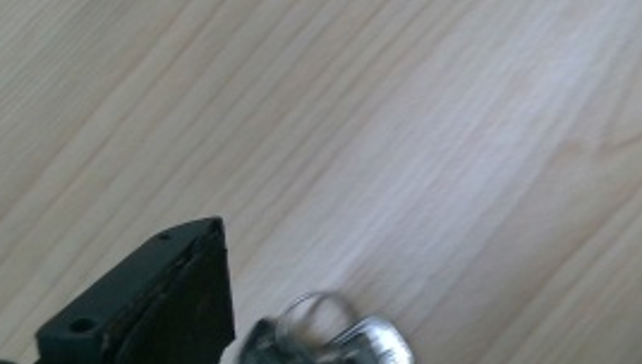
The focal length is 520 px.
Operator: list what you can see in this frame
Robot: black gripper finger, metal ring with dark and shiny pieces, wood-grain surface
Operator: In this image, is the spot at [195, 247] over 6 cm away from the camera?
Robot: yes
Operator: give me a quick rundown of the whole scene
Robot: The camera looks down at a pale surface with diagonal wood grain, most of it empty. A black gripper part pokes in at the lower left, and beside it at the bottom edge is a blurry cluster of dark and shiny silver pieces with a thin metal ring. The cluster is partly cut off by the frame.
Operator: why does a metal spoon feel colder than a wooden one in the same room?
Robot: Metal conducts heat away from your hand faster than wood does, even though both are at the same temperature.
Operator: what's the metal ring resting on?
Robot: It's resting on a light wood-grain surface.
